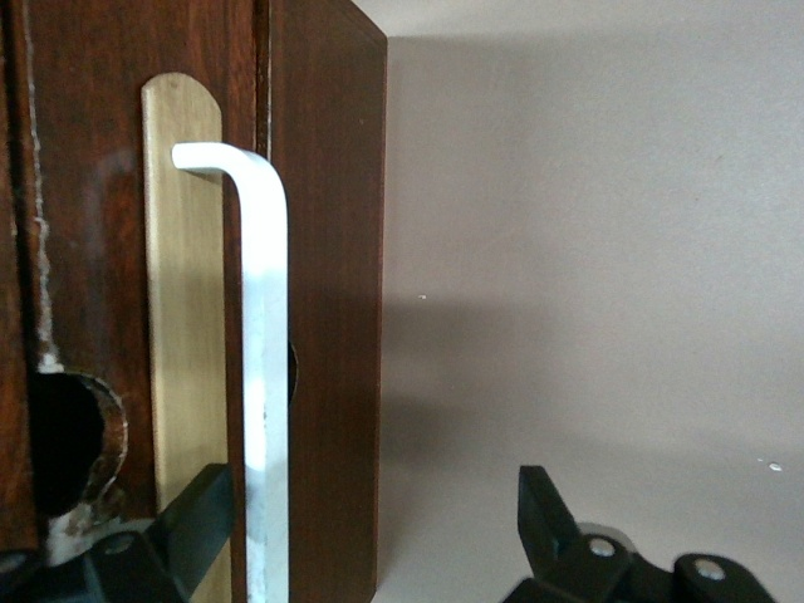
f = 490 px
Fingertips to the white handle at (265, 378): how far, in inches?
2.3 inches.
